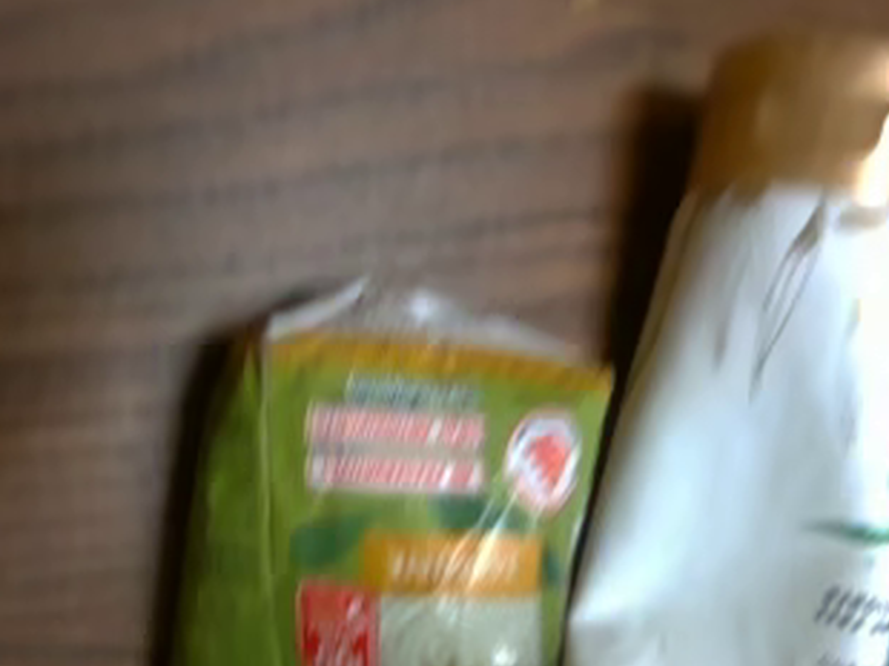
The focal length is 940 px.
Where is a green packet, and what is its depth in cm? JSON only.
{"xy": [408, 429], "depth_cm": 12.9}
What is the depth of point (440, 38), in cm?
17.5
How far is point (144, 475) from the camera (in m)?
0.156
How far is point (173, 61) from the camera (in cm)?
15.5
